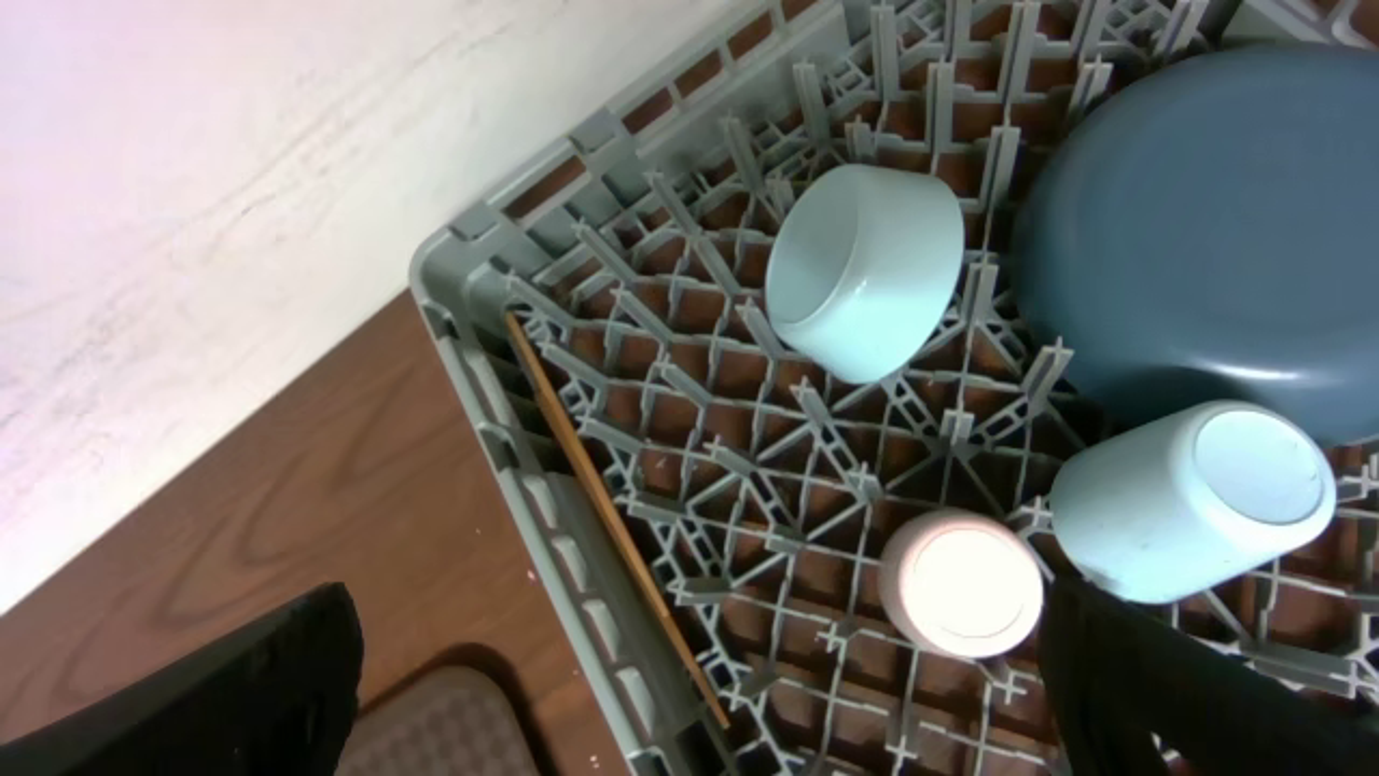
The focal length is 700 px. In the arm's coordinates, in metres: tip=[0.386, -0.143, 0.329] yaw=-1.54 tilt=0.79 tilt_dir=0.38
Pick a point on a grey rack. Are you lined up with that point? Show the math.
Grey rack: pixel (615, 246)
Spot straight below the gripper: (870, 612)
Offset right in the picture: about -0.158 m
Offset up in the picture: about 0.244 m
Picture right, in the arm's axes = (cos(yaw), sin(yaw)) = (cos(-1.54), sin(-1.54)) = (0.031, -1.000)
Picture up, in the arm's axes = (-sin(yaw), cos(yaw)) = (1.000, 0.031)
Move = offset right * picture right + offset up * picture up = -0.158 * (0.031, -1.000) + 0.244 * (1.000, 0.031) = (0.239, 0.166) m
Target = tip + move = (0.386, -0.143) + (0.239, 0.166) = (0.625, 0.023) m
Distance to move = sqrt(0.239^2 + 0.166^2) = 0.291 m
Lined up (within 0.02 m)? 0.291 >= 0.02, so no
